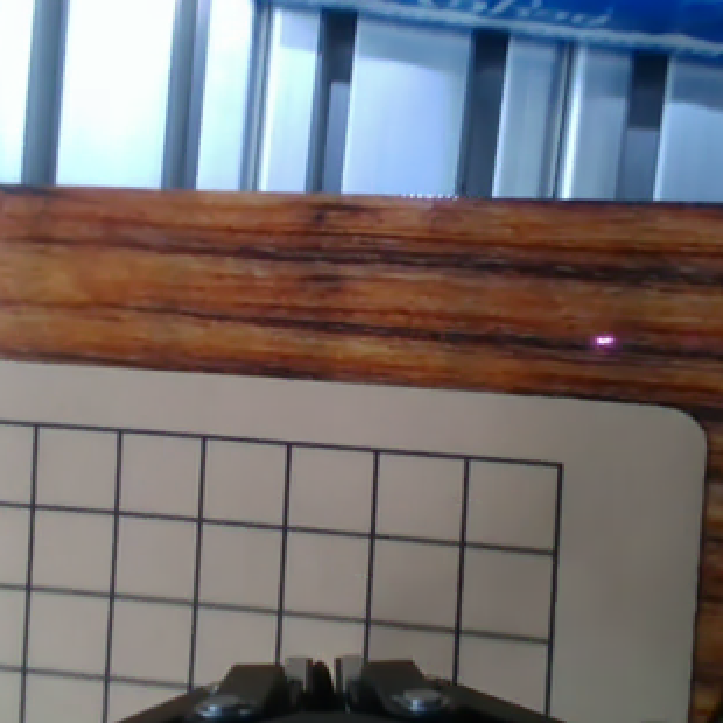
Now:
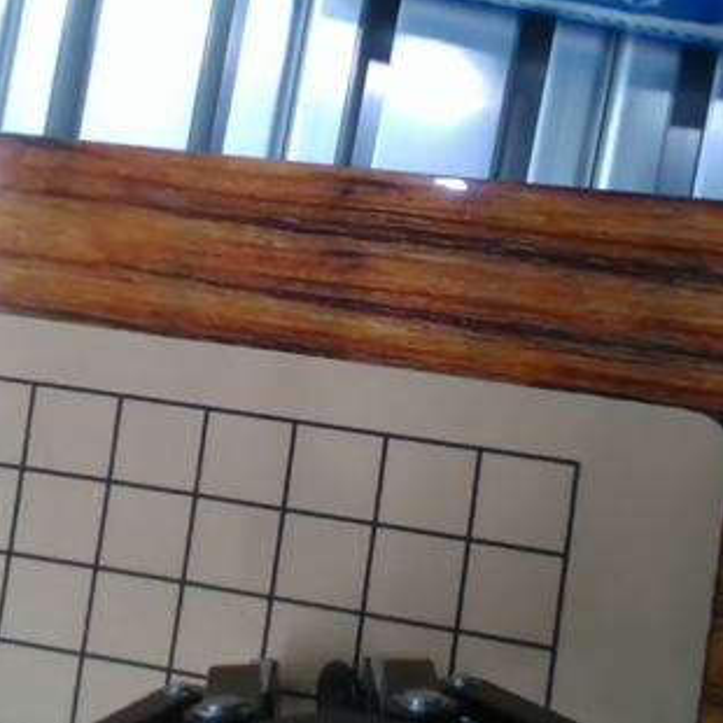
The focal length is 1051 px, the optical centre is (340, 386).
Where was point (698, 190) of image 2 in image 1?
[658, 190]
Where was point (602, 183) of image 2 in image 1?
[566, 188]
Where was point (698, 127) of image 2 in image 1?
[655, 128]
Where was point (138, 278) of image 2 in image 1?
[126, 316]
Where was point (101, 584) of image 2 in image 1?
[118, 611]
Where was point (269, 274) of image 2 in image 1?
[251, 303]
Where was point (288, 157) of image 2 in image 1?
[260, 185]
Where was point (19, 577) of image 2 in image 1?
[40, 610]
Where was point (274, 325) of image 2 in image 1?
[260, 352]
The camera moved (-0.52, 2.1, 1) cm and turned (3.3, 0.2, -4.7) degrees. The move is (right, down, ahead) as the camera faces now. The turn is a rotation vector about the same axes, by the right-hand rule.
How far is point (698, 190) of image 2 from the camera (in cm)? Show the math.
Match in image 1: (658, 190)
Lens distortion: small
Without the rotation = (658, 190) rotated by (-3.3, -0.2, 4.7) degrees = (664, 278)
Shift in y = 278 − 190 = 88 px
Pixels from centre = 278 − 386 = -108 px
Depth = (focal length × move down − pixels from centre × move ahead) ÷ shift = (1051 × 2.1 − (-108) × 1) ÷ 88 = (2207.1 − (-108)) ÷ 88 = 2315.1 ÷ 88 = 26.3 cm
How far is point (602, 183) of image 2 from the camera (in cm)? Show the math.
Match in image 1: (566, 188)
Lens distortion: small
Without the rotation = (566, 188) rotated by (-3.3, -0.2, 4.7) degrees = (573, 269)
Shift in y = 269 − 183 = 86 px
Pixels from centre = 269 − 386 = -117 px
Depth = (focal length × move down − pixels from centre × move ahead) ÷ shift = (1051 × 2.1 − (-117) × 1) ÷ 86 = (2207.1 − (-117)) ÷ 86 = 2324.1 ÷ 86 = 27.0 cm
